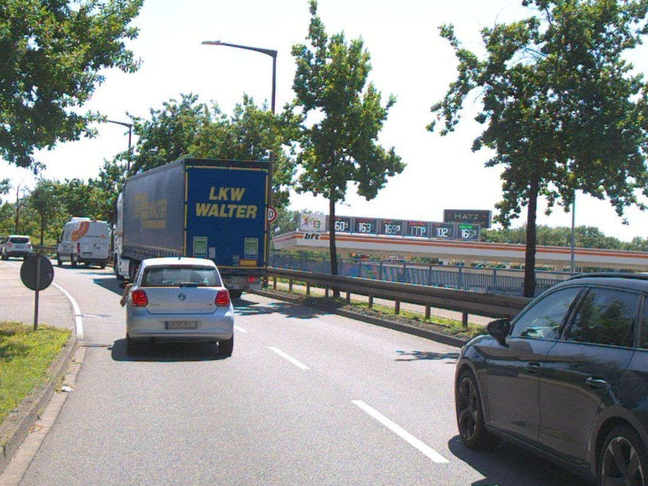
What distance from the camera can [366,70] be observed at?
2868 cm

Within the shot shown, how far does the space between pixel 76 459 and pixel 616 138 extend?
11.5 m

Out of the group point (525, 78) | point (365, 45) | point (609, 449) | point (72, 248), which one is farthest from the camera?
point (72, 248)

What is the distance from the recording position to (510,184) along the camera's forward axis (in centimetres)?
1903

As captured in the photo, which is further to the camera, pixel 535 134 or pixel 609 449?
pixel 535 134

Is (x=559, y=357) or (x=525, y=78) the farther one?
(x=525, y=78)

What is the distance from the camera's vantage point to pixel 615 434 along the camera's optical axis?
5700mm

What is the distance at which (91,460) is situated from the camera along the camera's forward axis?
717 centimetres

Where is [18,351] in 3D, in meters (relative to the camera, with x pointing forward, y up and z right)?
(13.39, -1.48, -4.32)

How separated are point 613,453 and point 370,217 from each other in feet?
184

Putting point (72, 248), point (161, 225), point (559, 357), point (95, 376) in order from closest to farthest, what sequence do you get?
point (559, 357)
point (95, 376)
point (161, 225)
point (72, 248)

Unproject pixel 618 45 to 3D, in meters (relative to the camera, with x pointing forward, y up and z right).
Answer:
(17.42, 3.29, 5.13)

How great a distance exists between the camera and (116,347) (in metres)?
15.7

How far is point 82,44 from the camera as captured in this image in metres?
15.4

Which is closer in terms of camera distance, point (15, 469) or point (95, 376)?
point (15, 469)

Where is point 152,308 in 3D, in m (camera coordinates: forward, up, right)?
(14.08, -0.93, -2.54)

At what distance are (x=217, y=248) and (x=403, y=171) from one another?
20.9ft

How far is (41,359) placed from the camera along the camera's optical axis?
40.3 ft

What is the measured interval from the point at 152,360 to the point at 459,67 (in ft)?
26.7

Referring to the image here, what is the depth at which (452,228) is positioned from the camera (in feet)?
206

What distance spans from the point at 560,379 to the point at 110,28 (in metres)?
11.2

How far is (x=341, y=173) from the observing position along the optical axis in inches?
1087

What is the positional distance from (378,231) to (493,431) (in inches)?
2140
